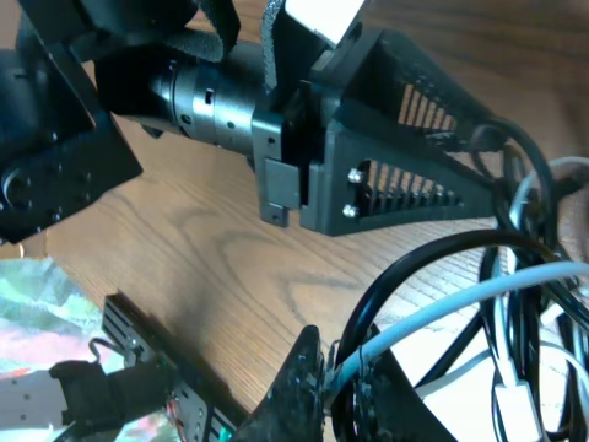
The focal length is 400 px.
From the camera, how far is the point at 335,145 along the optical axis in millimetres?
149

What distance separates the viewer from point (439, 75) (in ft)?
0.598

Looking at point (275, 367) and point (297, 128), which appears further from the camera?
point (275, 367)

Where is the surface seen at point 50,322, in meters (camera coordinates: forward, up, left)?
(1.008, -0.243, 0.582)

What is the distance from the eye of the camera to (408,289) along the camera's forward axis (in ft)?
1.019

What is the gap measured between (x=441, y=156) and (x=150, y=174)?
0.509 metres

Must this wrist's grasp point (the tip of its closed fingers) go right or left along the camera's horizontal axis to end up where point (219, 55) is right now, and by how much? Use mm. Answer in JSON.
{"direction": "left", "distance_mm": 41}

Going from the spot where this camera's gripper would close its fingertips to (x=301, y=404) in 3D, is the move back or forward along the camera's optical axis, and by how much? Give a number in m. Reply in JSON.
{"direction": "back", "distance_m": 0.032}

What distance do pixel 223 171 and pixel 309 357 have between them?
410mm

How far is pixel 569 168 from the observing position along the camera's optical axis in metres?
0.230

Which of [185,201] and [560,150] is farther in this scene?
[185,201]

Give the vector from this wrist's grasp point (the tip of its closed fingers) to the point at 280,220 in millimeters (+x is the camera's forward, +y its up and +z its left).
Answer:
(86, 35, 14)

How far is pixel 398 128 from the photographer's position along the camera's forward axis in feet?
0.518

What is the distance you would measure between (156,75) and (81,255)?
0.691 meters

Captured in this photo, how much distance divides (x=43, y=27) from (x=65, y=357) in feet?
3.619

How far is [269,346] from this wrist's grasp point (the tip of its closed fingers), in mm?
347

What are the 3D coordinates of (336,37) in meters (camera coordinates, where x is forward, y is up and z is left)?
(0.139, 0.065, -0.015)

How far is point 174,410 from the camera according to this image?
50.3 cm

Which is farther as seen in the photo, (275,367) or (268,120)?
(275,367)

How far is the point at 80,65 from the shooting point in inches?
6.67

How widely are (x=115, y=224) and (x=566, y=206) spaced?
0.638 meters

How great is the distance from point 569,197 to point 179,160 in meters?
0.445

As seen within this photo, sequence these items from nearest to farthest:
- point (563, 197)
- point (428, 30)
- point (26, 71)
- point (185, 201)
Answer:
point (26, 71), point (563, 197), point (428, 30), point (185, 201)

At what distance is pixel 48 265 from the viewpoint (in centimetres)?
96.4

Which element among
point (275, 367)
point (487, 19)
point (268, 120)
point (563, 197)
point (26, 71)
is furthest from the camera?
point (275, 367)

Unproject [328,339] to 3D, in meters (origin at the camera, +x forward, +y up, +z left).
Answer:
(0.370, -0.110, -0.032)

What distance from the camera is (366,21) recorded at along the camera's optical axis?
1.080ft
